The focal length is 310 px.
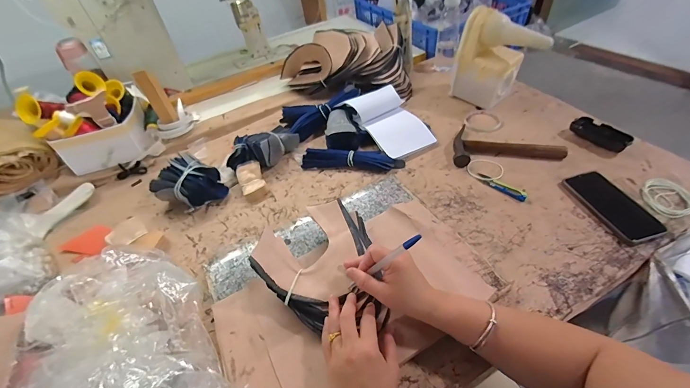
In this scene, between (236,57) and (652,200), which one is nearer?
(652,200)

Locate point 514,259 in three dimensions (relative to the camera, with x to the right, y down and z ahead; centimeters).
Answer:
(27.5, 10.6, 50.6)

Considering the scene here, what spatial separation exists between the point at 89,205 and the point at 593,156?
1094 millimetres

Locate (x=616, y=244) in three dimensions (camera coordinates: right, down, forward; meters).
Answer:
(0.439, 0.082, 0.504)

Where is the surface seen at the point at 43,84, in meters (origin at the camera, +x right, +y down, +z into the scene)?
(-0.897, -0.324, 0.926)

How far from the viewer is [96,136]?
693mm

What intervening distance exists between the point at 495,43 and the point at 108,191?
3.176 feet

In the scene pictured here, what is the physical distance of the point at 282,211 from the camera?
2.065 feet

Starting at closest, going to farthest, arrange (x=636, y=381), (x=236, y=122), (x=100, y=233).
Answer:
(x=636, y=381) < (x=100, y=233) < (x=236, y=122)

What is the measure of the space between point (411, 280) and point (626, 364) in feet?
0.718

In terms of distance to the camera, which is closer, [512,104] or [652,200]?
[652,200]

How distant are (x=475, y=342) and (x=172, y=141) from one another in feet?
2.566

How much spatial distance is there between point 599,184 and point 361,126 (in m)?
0.487

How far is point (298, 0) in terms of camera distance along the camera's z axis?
2.279 metres

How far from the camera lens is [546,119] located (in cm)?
74.9

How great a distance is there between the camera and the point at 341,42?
0.860 metres

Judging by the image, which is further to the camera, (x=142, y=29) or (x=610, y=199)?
(x=142, y=29)

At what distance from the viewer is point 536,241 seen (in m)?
0.524

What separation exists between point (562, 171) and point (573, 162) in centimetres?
3.8

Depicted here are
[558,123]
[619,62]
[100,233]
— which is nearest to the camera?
[100,233]

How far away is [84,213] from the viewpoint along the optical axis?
681 millimetres

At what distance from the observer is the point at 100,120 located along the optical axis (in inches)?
27.70

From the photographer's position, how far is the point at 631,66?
2.073 metres
